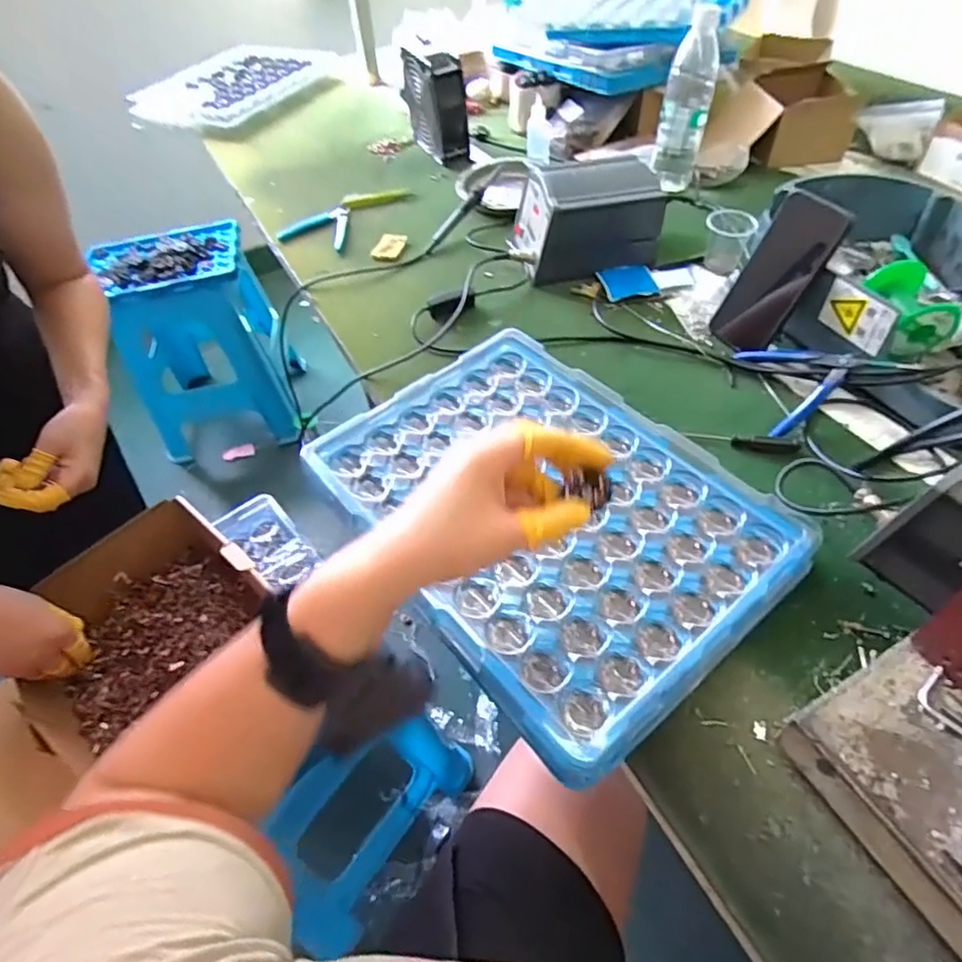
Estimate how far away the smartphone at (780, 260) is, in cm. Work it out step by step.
Edges: (826, 201), (732, 349)
True size across the line of sight ~ 18.6 cm
Size in the image = sqrt((826 - 732)**2 + (349 - 201)**2) = 175 px
Focal length ~ 600 px
Depth = focal length * true size / size in the image = 600 * 18.6 / 175 = 63.8 cm
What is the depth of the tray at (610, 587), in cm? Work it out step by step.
Edges: (418, 379), (686, 699)
True size across the line of sight ~ 36.8 cm
Size in the image = sqrt((686 - 418)**2 + (699 - 379)**2) = 417 px
Depth = focal length * true size / size in the image = 600 * 36.8 / 417 = 52.9 cm
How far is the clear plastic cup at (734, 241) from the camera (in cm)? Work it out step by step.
Edges: (727, 208), (727, 276)
True size across the line of sight ~ 8.7 cm
Size in the image = 276 - 208 = 68 px
Depth = focal length * true size / size in the image = 600 * 8.7 / 68 = 76.8 cm
